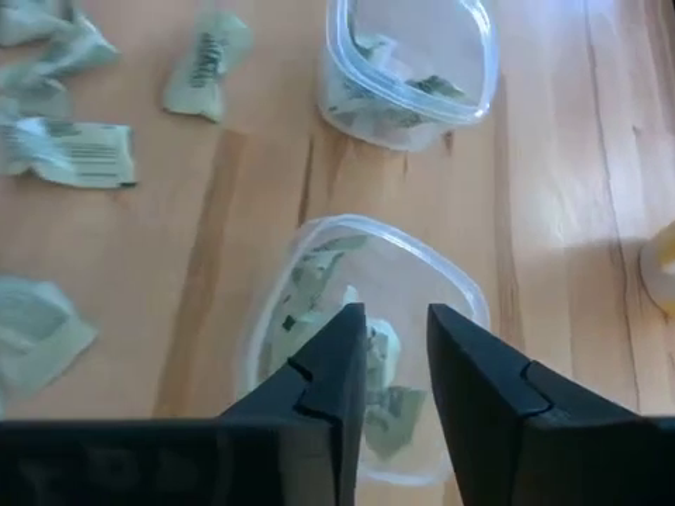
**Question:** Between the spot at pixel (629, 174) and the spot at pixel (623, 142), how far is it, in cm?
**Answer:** Straight line: 2.9cm.

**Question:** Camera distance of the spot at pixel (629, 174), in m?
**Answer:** The depth is 0.335m.

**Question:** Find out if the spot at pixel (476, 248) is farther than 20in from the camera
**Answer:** no

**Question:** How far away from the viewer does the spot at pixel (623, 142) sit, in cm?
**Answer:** 34.5cm, roughly.

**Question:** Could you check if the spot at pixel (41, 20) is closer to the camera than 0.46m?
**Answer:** yes

